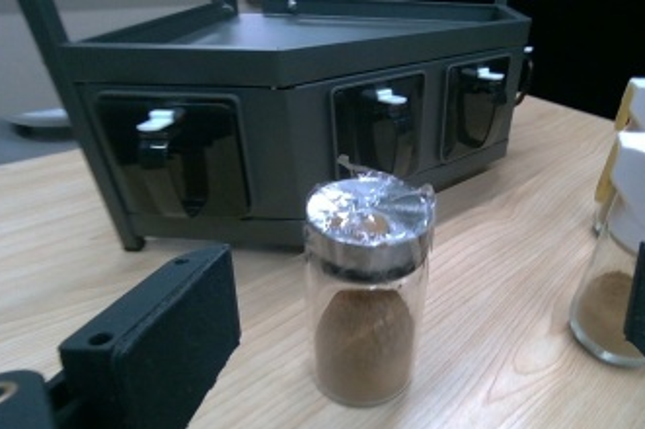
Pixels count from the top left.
The foil-topped jar at (369, 213) is approximately 5.5 centimetres in width.
From one end to the other, the foil-topped jar at (369, 213) is roughly 12.4 centimetres.
In this image, the depth of the foil-topped jar at (369, 213) is roughly 19.1 centimetres.
